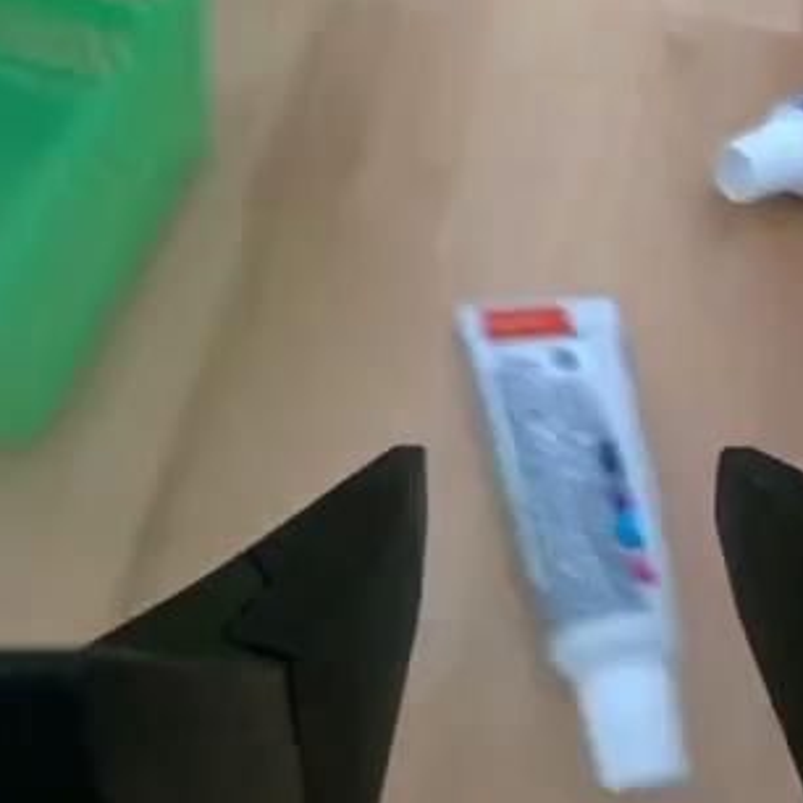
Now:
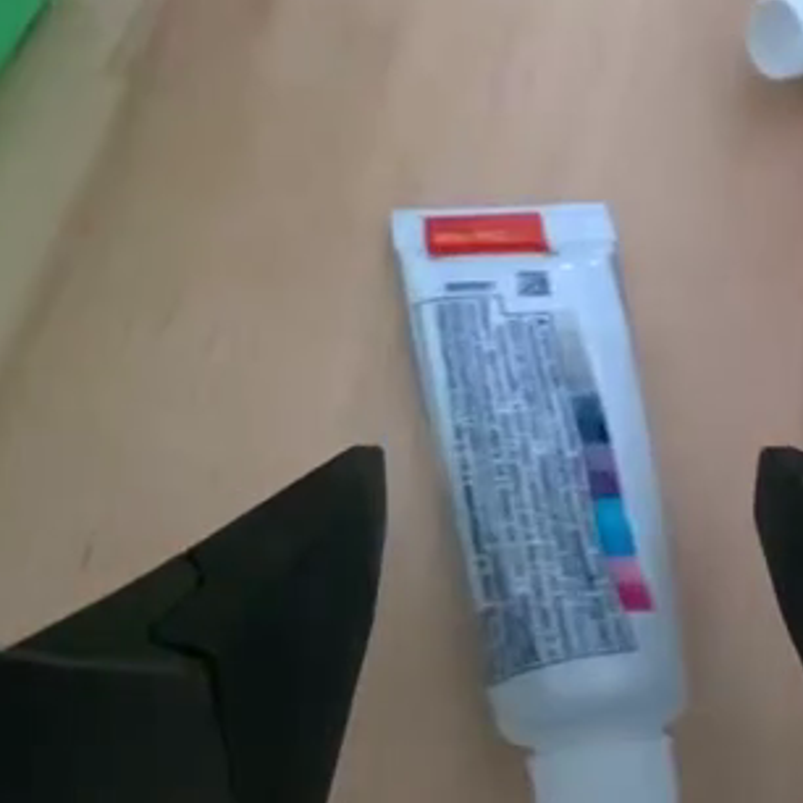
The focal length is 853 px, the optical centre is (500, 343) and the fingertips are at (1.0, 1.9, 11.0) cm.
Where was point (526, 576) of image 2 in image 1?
[570, 565]
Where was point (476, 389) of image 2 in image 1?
[530, 437]
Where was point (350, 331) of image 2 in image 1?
[435, 397]
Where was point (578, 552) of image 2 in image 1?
[606, 548]
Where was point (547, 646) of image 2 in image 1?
[586, 607]
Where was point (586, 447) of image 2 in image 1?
[608, 476]
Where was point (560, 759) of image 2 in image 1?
[597, 681]
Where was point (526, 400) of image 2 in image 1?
[565, 444]
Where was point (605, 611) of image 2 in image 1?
[625, 585]
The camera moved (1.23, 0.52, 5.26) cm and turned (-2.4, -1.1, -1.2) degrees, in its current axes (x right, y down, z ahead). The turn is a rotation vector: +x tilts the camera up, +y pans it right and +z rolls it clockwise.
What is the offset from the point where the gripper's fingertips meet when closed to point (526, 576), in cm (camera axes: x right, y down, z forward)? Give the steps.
In image 1: (570, 565)
Lens distortion: small
Corrected for the turn = (570, 565) rotated by (2.4, 1.1, 1.2) degrees = (581, 529)
Shift in x = 581 - 526 = 55 px
Pixels from centre = 581 - 500 = 81 px
Depth = (focal length * move right - pixels from centre * move ahead) / shift = (853 * 1.23 - 81 * 5.26) / 55 = (1049.19 - 426.06) / 55 = 623.13 / 55 = 11.3 cm
Right of the camera = (x - centre x) * depth / focal length = (526 - 500) * 11.3 / 853 = 0.3 cm
Down from the camera = (y - centre y) * depth / focal length = (576 - 343) * 11.3 / 853 = 3.1 cm
Offset = (right, down, depth) - fingertips = (0.3, 3.1, 11.3) - (1.0, 1.9, 11.0) = (-0.7, 1.2, 0.3) cm
Between the fingers? maybe
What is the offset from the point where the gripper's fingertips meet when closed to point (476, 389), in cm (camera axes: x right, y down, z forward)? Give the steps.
In image 1: (530, 437)
Lens distortion: small
Corrected for the turn = (530, 437) rotated by (2.4, 1.1, 1.2) degrees = (545, 402)
Shift in x = 545 - 476 = 69 px
Pixels from centre = 545 - 500 = 45 px
Depth = (focal length * move right - pixels from centre * move ahead) / shift = (853 * 1.23 - 45 * 5.26) / 69 = (1049.19 - 236.7) / 69 = 812.49 / 69 = 11.8 cm
Right of the camera = (x - centre x) * depth / focal length = (476 - 500) * 11.8 / 853 = -0.3 cm
Down from the camera = (y - centre y) * depth / focal length = (389 - 343) * 11.8 / 853 = 0.6 cm
Offset = (right, down, depth) - fingertips = (-0.3, 0.6, 11.8) - (1.0, 1.9, 11.0) = (-1.3, -1.3, 0.8) cm
Between the fingers? maybe
